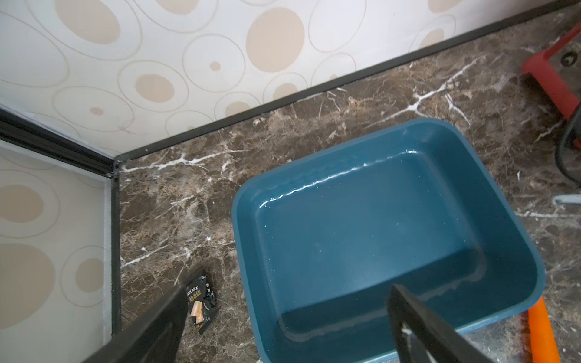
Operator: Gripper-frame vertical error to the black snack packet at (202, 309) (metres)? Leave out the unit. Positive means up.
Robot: -0.215
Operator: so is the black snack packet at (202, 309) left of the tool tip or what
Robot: yes
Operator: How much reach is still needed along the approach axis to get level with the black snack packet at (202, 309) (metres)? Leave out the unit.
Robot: 0.131
